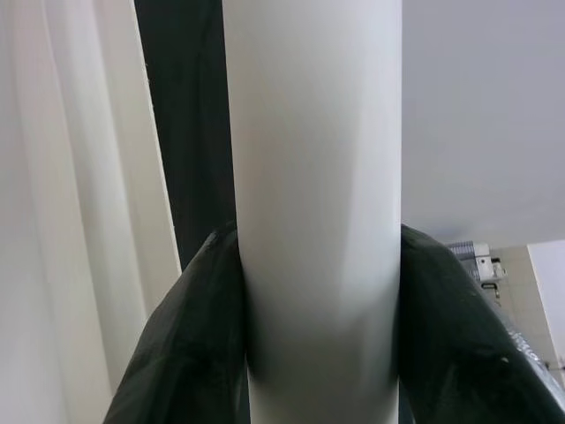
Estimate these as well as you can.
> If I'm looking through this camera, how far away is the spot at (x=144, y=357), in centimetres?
6.0 centimetres.
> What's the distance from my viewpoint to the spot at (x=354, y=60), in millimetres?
61 millimetres.
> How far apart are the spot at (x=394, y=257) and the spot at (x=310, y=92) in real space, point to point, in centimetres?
3.4 centimetres.
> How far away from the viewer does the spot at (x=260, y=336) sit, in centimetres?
7.1 centimetres.
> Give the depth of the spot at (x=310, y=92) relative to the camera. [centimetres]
6.1 centimetres.
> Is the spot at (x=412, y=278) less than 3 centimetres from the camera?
No.
